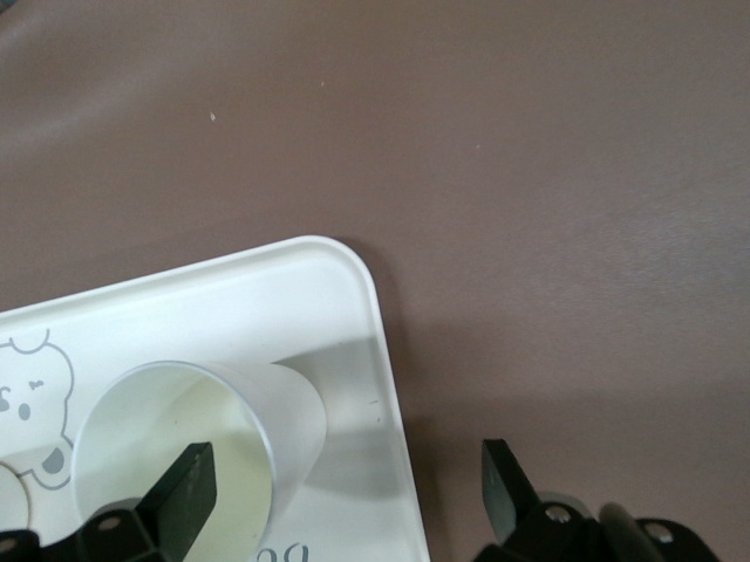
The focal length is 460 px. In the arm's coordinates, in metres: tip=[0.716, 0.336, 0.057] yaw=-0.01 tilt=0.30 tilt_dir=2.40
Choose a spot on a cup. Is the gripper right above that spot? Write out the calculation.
Cup: pixel (261, 415)
Spot straight below the gripper: (381, 415)
Gap right in the image ≈ -0.024 m
Gap up in the image ≈ 0.015 m
Image right, in the arm's axes = (cos(yaw), sin(yaw)) = (cos(-0.01), sin(-0.01)) = (1.000, -0.010)
Image up, in the arm's axes = (-sin(yaw), cos(yaw)) = (0.010, 1.000)
Move = gap right * image right + gap up * image up = -0.024 * (1.000, -0.010) + 0.015 * (0.010, 1.000) = (-0.024, 0.015) m
Target = tip + move = (0.716, 0.336) + (-0.024, 0.015) = (0.692, 0.351) m
Distance to move = sqrt((-0.024)^2 + 0.015^2) = 0.028 m
Lined up (within 0.02 m)? 0.028 >= 0.02, so no
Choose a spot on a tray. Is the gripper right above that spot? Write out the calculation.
Tray: pixel (293, 303)
Spot straight below the gripper: (381, 415)
Gap right in the image ≈ -0.045 m
Gap up in the image ≈ 0.055 m
Image right, in the arm's axes = (cos(yaw), sin(yaw)) = (cos(-0.01), sin(-0.01)) = (1.000, -0.010)
Image up, in the arm's axes = (-sin(yaw), cos(yaw)) = (0.010, 1.000)
Move = gap right * image right + gap up * image up = -0.045 * (1.000, -0.010) + 0.055 * (0.010, 1.000) = (-0.044, 0.055) m
Target = tip + move = (0.716, 0.336) + (-0.044, 0.055) = (0.672, 0.391) m
Distance to move = sqrt((-0.044)^2 + 0.055^2) = 0.070 m
Lined up (within 0.02 m)? 0.070 >= 0.02, so no
